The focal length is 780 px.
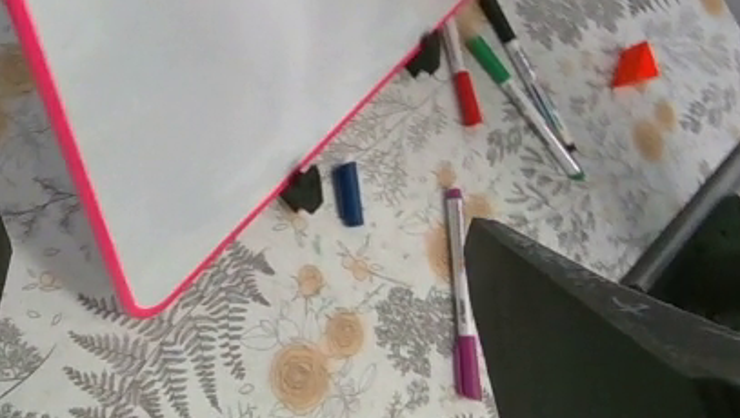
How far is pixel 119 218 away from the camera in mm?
340

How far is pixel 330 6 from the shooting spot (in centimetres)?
41.6

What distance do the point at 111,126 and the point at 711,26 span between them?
2.276 feet

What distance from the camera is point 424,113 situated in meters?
0.571

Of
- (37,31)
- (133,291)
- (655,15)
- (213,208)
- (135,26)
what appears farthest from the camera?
(655,15)

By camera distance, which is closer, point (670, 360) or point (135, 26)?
point (670, 360)

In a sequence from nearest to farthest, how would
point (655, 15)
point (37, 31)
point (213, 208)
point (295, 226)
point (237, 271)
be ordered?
point (37, 31), point (213, 208), point (237, 271), point (295, 226), point (655, 15)

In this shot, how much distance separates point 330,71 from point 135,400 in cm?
21.1

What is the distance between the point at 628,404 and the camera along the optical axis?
0.094 metres

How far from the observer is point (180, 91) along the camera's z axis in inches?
13.33

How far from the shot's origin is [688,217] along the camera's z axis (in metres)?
0.727

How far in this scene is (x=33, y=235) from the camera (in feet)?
1.277

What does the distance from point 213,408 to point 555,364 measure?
1.151 feet

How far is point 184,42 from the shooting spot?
0.325 meters

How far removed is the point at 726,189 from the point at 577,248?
0.711 feet

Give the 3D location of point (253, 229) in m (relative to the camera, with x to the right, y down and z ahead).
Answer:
(-0.071, 0.012, 0.469)

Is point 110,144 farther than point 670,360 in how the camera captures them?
Yes

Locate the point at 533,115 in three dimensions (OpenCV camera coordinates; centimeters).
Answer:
(12.3, -7.4, 62.9)

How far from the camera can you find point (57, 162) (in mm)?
404

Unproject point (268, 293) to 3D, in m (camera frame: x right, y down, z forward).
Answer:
(-0.062, 0.050, 0.467)

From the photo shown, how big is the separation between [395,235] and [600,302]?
0.427m

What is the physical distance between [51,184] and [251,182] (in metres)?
0.108

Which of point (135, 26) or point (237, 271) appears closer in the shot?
point (135, 26)
